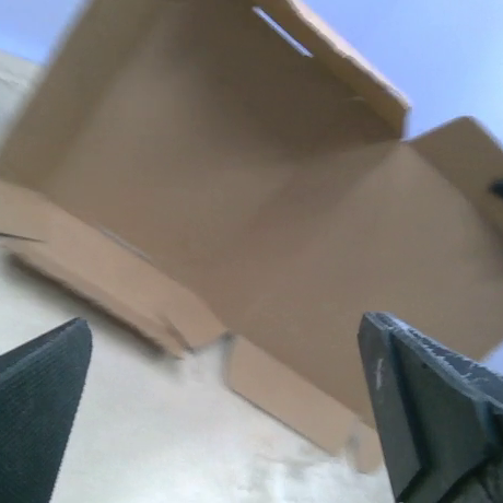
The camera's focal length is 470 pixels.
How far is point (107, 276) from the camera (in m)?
0.442
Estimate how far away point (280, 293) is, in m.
0.480
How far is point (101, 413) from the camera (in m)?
0.350
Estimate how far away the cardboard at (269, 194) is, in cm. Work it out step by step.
Actual size ≈ 48.7 cm
Endpoints: (54, 60), (501, 340)
Size in the image = √((501 − 54)² + (340 − 60)²) = 527 px
Depth = focal length × actual size ÷ size in the image = 470 × 48.7 ÷ 527 = 43.4 cm
